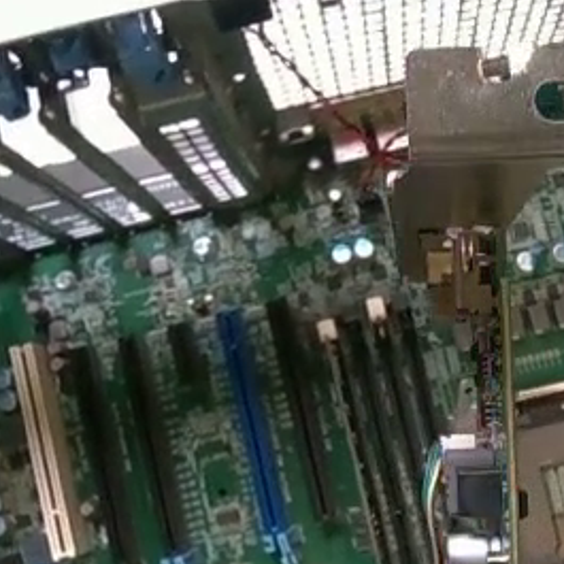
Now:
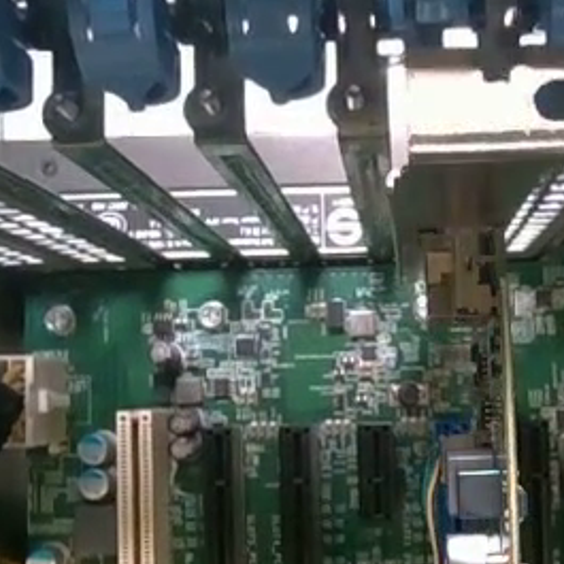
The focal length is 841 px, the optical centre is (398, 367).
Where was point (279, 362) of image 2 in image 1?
[114, 301]
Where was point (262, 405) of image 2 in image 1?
[108, 331]
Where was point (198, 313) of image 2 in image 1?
[56, 281]
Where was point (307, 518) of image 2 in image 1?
[147, 395]
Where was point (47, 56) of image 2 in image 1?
out of view
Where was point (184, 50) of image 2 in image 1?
out of view
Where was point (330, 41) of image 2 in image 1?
[32, 87]
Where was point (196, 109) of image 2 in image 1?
out of view
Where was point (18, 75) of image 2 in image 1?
out of view
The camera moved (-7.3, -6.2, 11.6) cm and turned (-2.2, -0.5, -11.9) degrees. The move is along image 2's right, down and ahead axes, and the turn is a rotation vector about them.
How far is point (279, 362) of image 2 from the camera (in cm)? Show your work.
In image 1: (114, 301)
Lens distortion: small
Without the rotation = (114, 301) rotated by (2.2, 0.5, 11.9) degrees = (144, 212)
Shift in y = 212 - 362 = -150 px
Pixels from centre = 212 - 367 = -155 px
Depth = (focal length * move down - pixels from centre * move ahead) / shift = (841 * (-6.2) - (-155) * 11.6) / (-150) = (-5214.2 - (-1798)) / (-150) = -3416.2 / (-150) = 22.8 cm
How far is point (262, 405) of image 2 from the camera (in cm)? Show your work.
In image 1: (108, 331)
Lens distortion: small
Without the rotation = (108, 331) rotated by (2.2, 0.5, 11.9) degrees = (132, 241)
Shift in y = 241 - 405 = -164 px
Pixels from centre = 241 - 367 = -126 px
Depth = (focal length * move down - pixels from centre * move ahead) / shift = (841 * (-6.2) - (-126) * 11.6) / (-164) = (-5214.2 - (-1461.6)) / (-164) = -3752.6 / (-164) = 22.9 cm
